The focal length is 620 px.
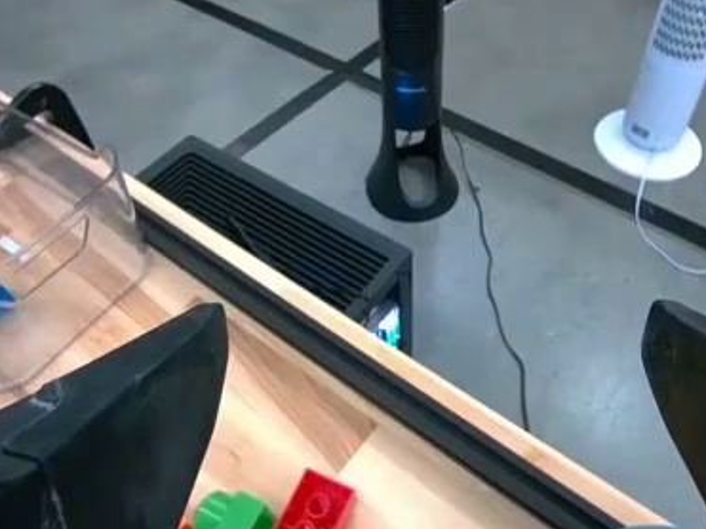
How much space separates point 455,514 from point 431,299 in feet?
3.629

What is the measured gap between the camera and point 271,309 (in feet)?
1.464

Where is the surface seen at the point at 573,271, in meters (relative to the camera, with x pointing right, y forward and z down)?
(0.539, 1.477, 0.016)

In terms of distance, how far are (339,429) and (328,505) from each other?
0.058m

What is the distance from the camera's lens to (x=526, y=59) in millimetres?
1990

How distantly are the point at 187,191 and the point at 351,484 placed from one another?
2.398ft

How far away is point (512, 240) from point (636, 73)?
0.847 metres

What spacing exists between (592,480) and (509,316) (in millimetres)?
1075

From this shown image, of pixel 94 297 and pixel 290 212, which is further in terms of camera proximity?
pixel 290 212

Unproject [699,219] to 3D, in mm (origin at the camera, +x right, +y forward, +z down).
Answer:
(901, 1541, -115)

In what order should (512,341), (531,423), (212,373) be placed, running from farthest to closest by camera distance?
(512,341) > (531,423) > (212,373)

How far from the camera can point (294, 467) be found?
15.48 inches

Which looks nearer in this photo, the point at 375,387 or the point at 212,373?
the point at 212,373

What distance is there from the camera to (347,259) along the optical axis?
89.6 cm

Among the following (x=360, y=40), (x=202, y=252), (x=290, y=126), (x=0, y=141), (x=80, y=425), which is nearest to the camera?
(x=80, y=425)

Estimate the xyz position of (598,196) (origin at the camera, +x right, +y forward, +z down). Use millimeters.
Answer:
(660, 1611, -181)

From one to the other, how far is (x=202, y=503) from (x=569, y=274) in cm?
127.4

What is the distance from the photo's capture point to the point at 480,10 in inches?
86.23

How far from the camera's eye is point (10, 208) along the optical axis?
0.551 meters

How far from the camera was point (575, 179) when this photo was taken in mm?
1656

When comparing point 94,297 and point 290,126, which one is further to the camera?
point 290,126

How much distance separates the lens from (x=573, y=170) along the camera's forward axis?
1675mm

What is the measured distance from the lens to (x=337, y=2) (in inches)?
89.60
